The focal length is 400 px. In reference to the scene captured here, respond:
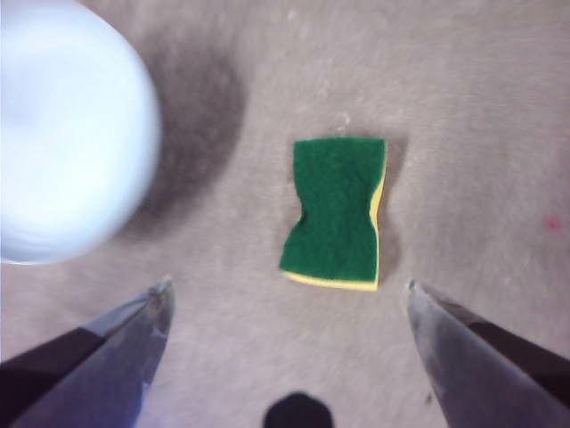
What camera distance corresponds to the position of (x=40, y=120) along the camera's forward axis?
328 millimetres

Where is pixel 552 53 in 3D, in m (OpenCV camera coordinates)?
(0.180, -0.111, 0.278)

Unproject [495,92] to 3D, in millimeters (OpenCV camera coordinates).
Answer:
(143, -85, 285)

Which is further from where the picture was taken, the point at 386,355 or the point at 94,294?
the point at 94,294

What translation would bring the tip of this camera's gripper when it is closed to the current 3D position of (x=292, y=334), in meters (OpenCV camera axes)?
(-0.001, 0.059, 0.170)

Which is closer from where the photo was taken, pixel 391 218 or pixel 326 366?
pixel 326 366

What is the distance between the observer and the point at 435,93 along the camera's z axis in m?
0.300

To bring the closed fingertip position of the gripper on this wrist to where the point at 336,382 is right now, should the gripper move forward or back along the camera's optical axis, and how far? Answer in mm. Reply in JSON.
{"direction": "back", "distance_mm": 40}

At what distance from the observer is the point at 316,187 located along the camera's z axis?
27.8 cm

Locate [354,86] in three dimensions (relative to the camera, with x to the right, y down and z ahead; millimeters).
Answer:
(51, -102, 325)

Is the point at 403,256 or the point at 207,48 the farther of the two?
the point at 207,48

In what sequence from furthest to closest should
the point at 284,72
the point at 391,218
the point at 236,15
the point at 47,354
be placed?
the point at 236,15
the point at 284,72
the point at 391,218
the point at 47,354

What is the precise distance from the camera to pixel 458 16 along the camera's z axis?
309 millimetres

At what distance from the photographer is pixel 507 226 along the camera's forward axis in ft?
0.857

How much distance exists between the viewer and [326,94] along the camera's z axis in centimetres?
33.2

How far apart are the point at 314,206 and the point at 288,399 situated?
13.6 centimetres

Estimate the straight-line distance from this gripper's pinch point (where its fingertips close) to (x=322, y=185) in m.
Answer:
0.162

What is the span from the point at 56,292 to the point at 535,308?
39.2 centimetres

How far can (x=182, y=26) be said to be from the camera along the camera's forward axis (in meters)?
0.411

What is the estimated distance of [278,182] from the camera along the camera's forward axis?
32.7cm

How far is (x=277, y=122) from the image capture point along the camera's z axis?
1.122ft

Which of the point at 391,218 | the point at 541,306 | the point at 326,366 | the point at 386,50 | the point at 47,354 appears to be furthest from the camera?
the point at 386,50

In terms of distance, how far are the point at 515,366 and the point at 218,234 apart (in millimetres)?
287

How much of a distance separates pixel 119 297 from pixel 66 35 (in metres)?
0.219

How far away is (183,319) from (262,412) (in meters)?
0.095

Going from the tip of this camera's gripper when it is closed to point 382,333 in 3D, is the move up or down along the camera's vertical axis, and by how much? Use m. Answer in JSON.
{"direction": "down", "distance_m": 0.052}

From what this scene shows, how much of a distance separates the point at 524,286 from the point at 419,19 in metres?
0.216
